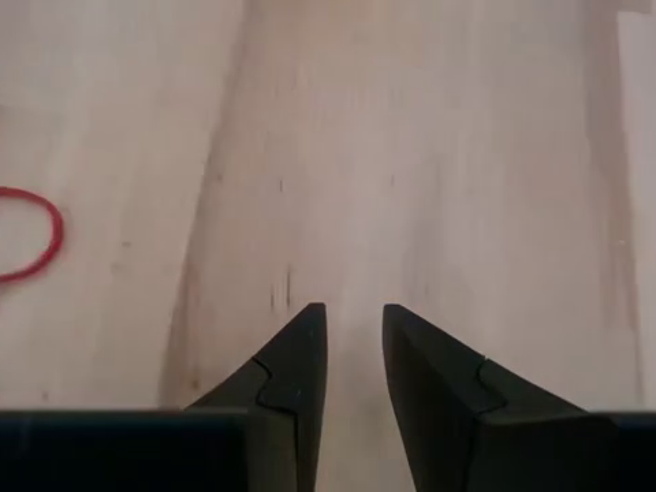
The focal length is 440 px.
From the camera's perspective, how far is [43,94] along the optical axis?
13.9 cm

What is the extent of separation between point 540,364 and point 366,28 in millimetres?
125

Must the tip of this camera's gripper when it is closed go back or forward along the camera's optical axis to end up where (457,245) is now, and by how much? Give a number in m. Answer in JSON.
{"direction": "forward", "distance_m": 0.028}

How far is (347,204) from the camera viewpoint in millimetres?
138

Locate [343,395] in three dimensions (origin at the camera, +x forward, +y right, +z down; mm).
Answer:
(122, 4, 42)

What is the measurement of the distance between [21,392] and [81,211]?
0.053 m

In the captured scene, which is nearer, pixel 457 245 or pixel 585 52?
pixel 457 245

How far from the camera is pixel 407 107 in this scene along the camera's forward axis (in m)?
0.150

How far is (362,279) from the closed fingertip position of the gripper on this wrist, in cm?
2.5

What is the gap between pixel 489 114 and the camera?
0.499ft

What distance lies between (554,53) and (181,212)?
0.143 m

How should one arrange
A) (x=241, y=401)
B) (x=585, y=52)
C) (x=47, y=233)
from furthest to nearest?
(x=585, y=52)
(x=47, y=233)
(x=241, y=401)

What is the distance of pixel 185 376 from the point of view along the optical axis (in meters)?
0.120

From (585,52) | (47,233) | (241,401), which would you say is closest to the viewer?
(241,401)

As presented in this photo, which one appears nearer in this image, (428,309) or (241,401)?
(241,401)

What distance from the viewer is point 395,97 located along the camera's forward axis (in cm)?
15.1

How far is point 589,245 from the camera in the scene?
0.142 m

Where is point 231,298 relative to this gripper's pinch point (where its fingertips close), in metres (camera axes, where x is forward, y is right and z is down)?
(0.017, -0.035, -0.005)

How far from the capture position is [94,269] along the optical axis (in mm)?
125

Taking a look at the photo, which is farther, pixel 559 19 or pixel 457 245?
pixel 559 19

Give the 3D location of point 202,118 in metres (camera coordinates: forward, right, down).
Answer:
(0.142, -0.040, -0.041)

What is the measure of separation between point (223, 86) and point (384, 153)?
5.8 cm

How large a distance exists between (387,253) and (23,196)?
11.0 centimetres

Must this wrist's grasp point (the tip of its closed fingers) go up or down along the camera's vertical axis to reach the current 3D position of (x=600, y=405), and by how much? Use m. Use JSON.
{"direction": "down", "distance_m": 0.026}

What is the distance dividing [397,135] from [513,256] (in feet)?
0.174

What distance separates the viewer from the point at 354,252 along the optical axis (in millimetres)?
134

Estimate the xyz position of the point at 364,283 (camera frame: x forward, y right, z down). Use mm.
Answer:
(132, 11, 11)
